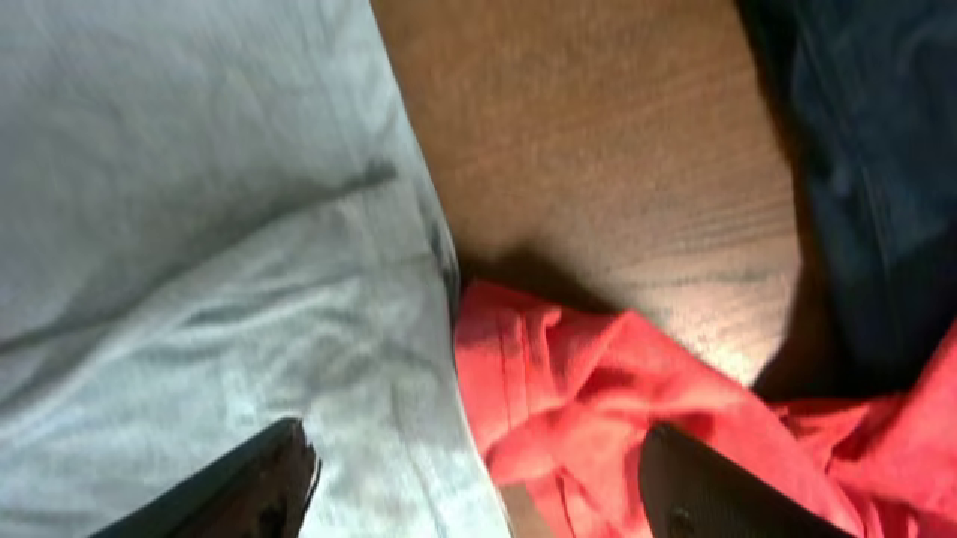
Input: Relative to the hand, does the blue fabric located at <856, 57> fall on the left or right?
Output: right
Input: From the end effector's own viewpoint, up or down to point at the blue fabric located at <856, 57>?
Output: Camera frame says up.
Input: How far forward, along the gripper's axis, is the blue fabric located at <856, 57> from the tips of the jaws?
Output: I'd say 0.079 m.
